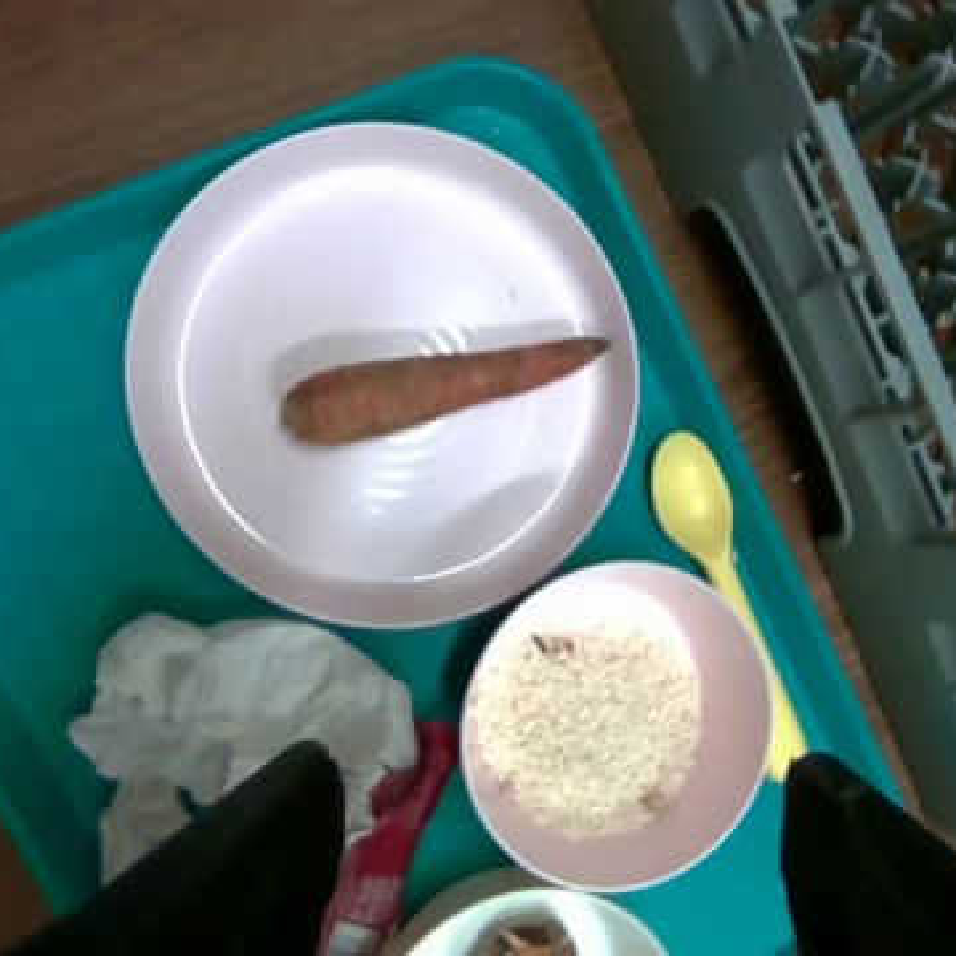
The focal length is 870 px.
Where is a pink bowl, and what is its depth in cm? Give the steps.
Location: (625, 593)
Endpoints: (616, 564), (616, 890)
Apparent span = 890 - 564 = 326 px
Physical span ≈ 12.0 cm
Depth = focal length * physical span / apparent span = 870 * 12.0 / 326 = 32.0 cm
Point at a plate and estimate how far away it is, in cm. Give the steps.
Location: (378, 242)
Endpoints: (128, 375), (638, 375)
Apparent span = 638 - 128 = 510 px
Physical span ≈ 18.8 cm
Depth = focal length * physical span / apparent span = 870 * 18.8 / 510 = 32.1 cm
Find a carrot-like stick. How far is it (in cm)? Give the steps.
Location: (365, 399)
Endpoints: (283, 417), (603, 353)
Apparent span = sqrt((603 - 283)^2 + (417 - 353)^2) = 326 px
Physical span ≈ 12.3 cm
Depth = focal length * physical span / apparent span = 870 * 12.3 / 326 = 32.8 cm
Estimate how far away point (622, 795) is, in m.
0.340
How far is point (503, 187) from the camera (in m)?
0.331
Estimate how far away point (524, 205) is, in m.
0.333
